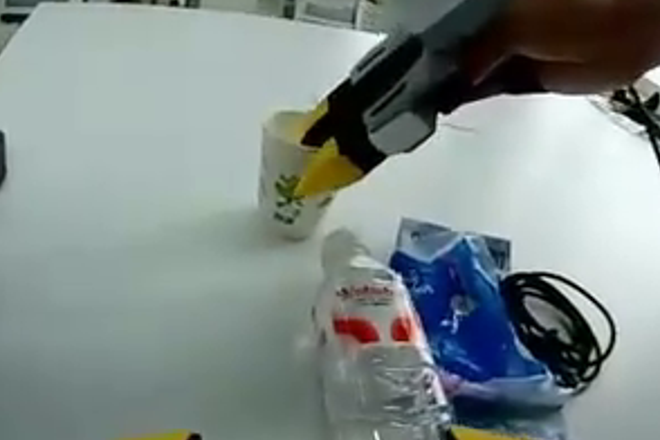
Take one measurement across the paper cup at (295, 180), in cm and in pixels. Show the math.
Real size ≈ 9.6 cm
Edges: (295, 113), (295, 239)
Size in pixels = 239 - 113 = 126 px
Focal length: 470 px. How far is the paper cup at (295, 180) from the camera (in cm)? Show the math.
Depth = focal length * real size / size in pixels = 470 * 9.6 / 126 = 35.8 cm
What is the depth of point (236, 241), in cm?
34.5
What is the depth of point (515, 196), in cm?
54.7
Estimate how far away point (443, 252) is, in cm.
33.2
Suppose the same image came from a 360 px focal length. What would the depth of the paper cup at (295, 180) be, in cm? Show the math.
Depth = focal length * real size / size in pixels = 360 * 9.6 / 126 = 27.4 cm
